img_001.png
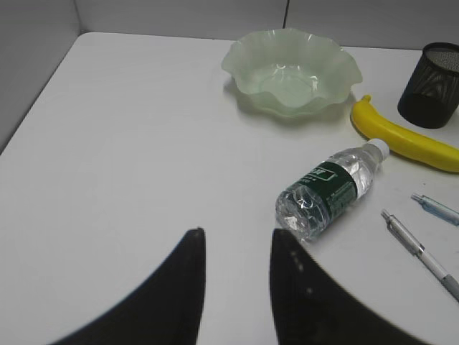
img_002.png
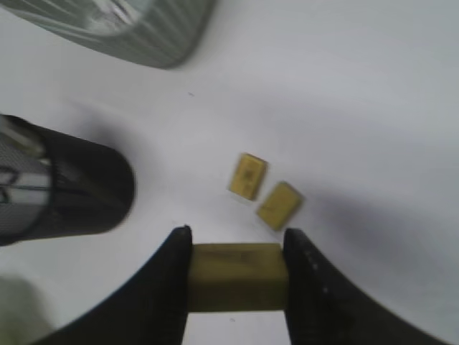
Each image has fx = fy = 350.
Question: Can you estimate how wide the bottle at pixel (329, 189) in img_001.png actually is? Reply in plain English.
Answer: To fit around the bottle at pixel (329, 189) in img_001.png, the fingers should spread 2.2 in.

